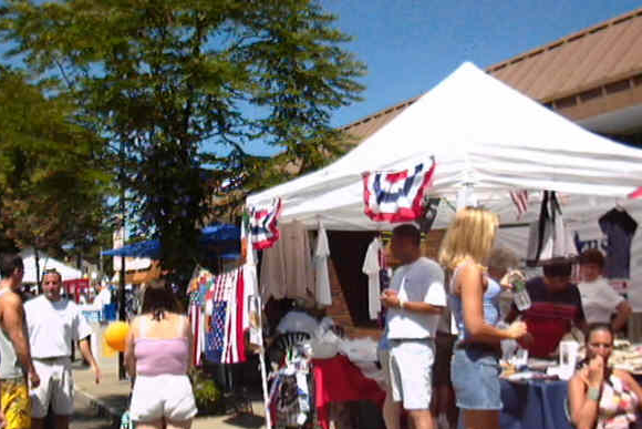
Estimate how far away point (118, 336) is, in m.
5.547
